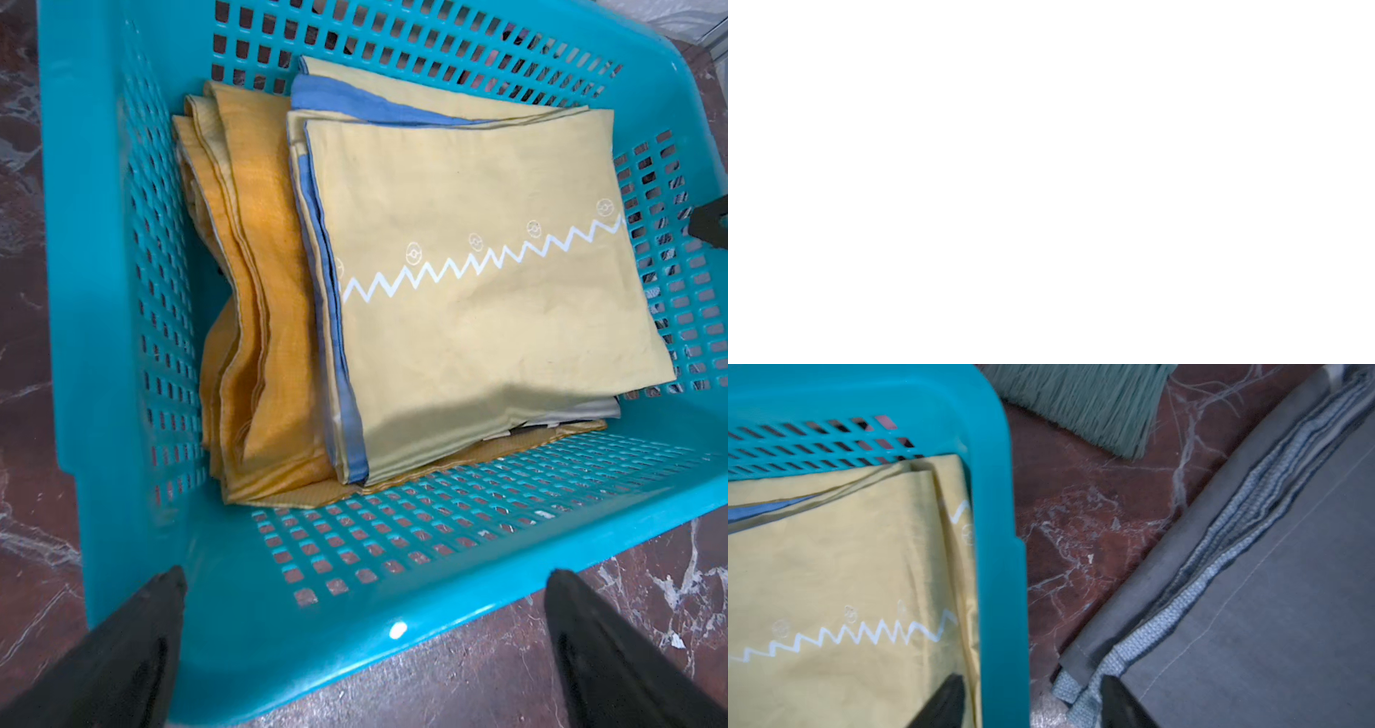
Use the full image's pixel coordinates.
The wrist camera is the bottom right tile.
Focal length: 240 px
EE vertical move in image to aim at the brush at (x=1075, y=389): up
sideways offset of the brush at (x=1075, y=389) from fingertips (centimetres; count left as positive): -2.9
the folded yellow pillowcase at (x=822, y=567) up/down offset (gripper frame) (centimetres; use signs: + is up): 1.2
